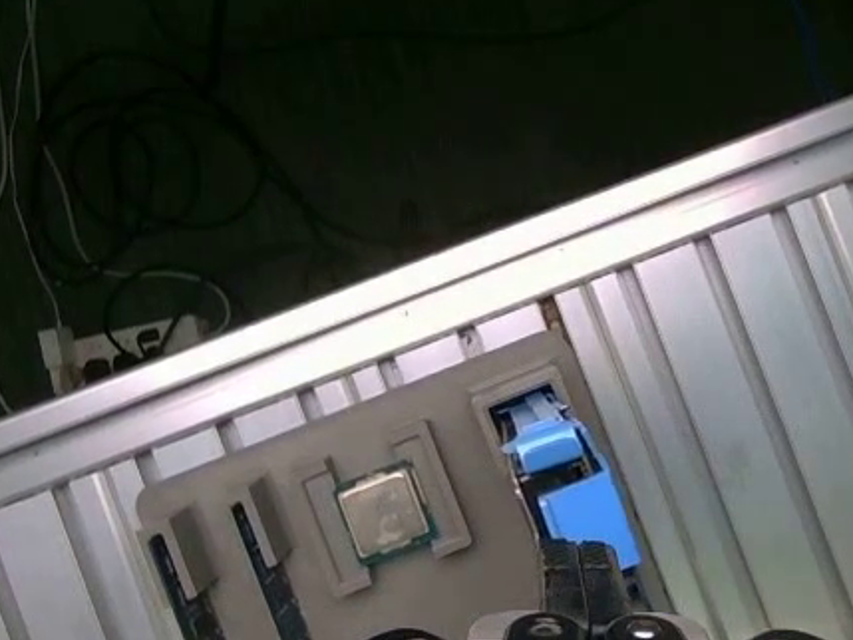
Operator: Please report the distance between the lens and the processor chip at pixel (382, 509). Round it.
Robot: Around 34 centimetres.
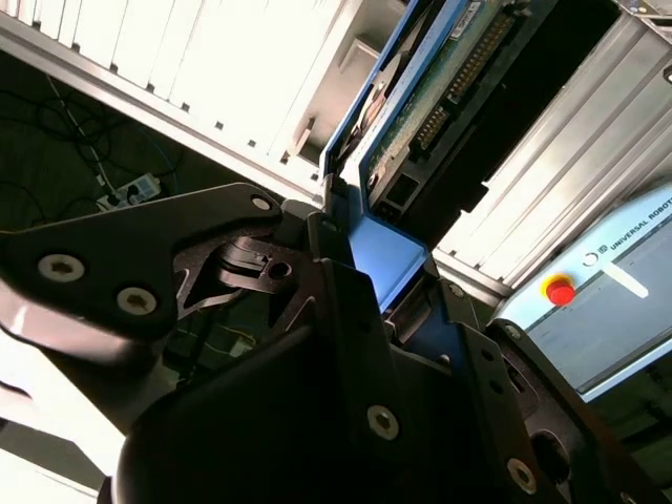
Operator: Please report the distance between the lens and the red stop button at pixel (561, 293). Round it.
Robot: Around 48 centimetres.
